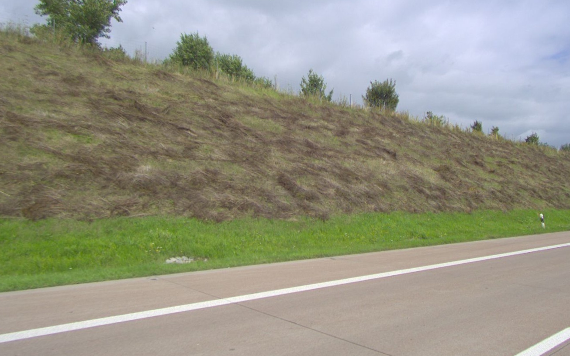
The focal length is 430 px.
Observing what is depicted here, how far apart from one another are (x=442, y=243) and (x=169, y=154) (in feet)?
36.8

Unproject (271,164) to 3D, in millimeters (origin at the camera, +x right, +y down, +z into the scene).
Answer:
(-631, -625, 21323)

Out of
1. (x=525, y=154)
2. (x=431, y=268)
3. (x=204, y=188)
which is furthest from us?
(x=525, y=154)

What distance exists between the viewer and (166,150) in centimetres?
1821

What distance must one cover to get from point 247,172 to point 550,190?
34.5m

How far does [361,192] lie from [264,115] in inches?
323

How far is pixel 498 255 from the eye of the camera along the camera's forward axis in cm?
1244

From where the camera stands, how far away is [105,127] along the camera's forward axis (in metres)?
18.0

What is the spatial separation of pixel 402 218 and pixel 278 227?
7448 millimetres

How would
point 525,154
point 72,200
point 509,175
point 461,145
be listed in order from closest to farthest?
point 72,200, point 509,175, point 461,145, point 525,154

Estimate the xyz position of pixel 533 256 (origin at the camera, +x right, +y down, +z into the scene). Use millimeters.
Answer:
(6698, 2047, 11516)

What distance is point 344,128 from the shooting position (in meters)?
30.9

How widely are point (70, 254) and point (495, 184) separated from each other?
33.0m

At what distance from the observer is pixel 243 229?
608 inches

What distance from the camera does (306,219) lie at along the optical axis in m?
17.9

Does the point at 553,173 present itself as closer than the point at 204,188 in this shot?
No

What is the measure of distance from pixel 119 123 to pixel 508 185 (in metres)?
31.3

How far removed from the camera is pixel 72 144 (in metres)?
15.9

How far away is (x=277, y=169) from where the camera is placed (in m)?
21.0

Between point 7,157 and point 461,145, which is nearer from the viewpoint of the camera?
point 7,157

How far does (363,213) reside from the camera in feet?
67.3

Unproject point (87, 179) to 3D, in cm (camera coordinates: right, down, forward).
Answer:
(-654, 5, 1442)

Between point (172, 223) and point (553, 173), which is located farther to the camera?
point (553, 173)
